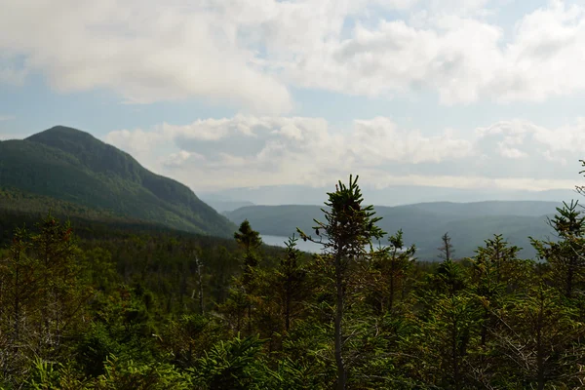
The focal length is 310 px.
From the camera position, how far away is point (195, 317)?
61.8 feet

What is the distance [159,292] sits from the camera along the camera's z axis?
2965 inches

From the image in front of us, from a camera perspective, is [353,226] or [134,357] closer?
[353,226]

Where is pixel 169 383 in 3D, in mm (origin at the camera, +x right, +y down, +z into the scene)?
(-3490, 5339, 8805)

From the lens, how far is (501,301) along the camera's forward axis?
12.3 metres

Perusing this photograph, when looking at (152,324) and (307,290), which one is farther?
(152,324)

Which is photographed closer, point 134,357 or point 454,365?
point 454,365

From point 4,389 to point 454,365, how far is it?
47.2ft

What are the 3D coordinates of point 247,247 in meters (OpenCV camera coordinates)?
(-4.59, 5.29, 31.53)

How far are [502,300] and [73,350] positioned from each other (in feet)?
85.6

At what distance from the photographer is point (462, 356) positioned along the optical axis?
36.7ft

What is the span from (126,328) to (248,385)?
48.4 ft

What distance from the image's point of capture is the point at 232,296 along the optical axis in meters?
26.8

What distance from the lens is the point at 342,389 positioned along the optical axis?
1009 cm

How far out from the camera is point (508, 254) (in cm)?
1695

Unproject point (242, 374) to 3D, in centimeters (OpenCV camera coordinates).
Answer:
(-176, 629, 1088)

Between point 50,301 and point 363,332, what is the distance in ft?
73.8

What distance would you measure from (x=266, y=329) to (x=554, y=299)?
604 inches

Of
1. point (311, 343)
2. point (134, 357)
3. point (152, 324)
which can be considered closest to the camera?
point (311, 343)

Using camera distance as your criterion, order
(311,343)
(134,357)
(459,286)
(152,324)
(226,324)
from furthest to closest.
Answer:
(152,324) → (226,324) → (459,286) → (134,357) → (311,343)

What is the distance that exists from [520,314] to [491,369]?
125 inches

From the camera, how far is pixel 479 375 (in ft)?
36.0

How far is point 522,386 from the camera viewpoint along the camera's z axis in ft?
40.1
